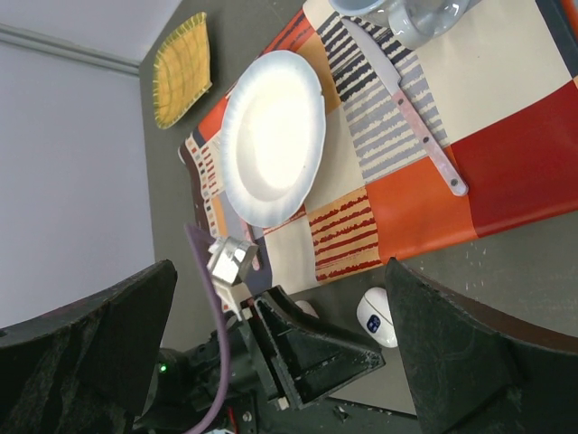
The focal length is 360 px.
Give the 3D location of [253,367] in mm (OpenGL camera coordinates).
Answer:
(-31, -130, -310)

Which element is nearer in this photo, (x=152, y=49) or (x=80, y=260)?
(x=80, y=260)

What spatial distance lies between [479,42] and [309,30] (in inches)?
7.86

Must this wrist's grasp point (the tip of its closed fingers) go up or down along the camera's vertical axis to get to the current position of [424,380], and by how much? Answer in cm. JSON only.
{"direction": "down", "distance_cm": 2.9}

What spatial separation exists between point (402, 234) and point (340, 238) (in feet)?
0.251

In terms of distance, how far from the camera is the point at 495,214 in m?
0.267

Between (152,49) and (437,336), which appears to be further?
(152,49)

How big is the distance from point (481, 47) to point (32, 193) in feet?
2.683

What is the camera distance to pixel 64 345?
7.4cm

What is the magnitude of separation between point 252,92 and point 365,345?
1.095 feet

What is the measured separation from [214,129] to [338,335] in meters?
0.399

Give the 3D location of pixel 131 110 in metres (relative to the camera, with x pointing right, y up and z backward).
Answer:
(-0.399, 0.276, -0.890)

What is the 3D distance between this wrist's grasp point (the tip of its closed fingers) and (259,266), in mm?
354

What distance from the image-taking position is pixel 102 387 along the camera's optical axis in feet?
0.296

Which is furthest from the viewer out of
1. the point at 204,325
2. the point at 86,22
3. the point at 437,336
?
the point at 86,22

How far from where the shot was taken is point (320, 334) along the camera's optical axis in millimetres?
306

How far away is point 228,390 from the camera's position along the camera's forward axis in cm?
32.0

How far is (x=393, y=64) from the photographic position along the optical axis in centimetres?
33.7

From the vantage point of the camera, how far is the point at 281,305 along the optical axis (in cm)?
35.5

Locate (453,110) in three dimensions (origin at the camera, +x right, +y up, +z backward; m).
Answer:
(0.138, 0.091, -0.295)

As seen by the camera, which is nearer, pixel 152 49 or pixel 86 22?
pixel 86 22

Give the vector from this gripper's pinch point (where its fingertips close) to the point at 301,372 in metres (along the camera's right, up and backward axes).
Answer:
(0.014, -0.110, -0.153)

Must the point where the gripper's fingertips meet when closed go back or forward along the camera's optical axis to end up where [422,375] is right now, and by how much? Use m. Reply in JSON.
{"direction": "back", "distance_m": 0.039}

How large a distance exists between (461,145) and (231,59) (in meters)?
0.404

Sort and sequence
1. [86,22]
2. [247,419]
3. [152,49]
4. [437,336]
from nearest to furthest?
[437,336]
[247,419]
[86,22]
[152,49]

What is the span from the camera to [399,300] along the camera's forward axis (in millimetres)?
131

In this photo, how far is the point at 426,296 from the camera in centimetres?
10.6
